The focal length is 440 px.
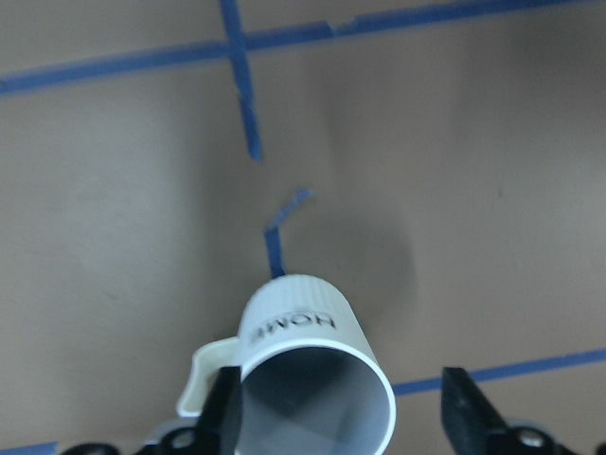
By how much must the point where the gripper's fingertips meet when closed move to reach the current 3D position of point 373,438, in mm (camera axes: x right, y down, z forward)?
(22, 48, 62)

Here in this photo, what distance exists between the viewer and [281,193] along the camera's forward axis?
275 mm

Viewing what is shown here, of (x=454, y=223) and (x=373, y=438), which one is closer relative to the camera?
(x=373, y=438)

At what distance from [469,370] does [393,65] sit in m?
0.215

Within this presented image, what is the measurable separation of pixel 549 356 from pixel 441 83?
209mm

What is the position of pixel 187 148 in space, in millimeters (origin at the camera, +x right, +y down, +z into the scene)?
(-71, -49, 264)

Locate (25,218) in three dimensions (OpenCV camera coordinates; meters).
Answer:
(-0.172, -0.007, 0.270)

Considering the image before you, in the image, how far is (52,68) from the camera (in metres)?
0.249

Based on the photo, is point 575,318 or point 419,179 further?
point 575,318

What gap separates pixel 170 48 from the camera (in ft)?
0.819

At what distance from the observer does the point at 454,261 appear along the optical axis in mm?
293

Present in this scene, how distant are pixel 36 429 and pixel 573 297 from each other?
386mm

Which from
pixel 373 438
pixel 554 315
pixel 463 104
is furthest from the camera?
pixel 554 315

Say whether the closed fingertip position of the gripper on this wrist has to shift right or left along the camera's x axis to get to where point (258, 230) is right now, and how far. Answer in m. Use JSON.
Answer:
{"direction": "left", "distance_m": 0.043}

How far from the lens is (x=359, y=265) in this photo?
29.0 cm

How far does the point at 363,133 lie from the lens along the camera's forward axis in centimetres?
26.8

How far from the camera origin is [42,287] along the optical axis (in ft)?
0.922

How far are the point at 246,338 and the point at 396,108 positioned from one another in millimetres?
160

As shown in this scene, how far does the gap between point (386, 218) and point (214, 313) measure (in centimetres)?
13.0

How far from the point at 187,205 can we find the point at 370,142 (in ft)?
0.394

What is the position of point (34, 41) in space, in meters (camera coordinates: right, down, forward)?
(-0.152, -0.105, 0.245)

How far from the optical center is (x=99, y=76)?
0.824 ft

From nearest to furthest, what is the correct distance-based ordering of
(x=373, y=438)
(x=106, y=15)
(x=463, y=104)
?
(x=373, y=438) < (x=106, y=15) < (x=463, y=104)

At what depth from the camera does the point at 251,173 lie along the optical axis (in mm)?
271

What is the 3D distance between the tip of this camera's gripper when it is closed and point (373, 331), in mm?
147

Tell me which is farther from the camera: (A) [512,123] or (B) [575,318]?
(B) [575,318]

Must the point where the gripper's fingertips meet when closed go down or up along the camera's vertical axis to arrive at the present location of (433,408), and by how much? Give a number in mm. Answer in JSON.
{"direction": "down", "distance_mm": 73}
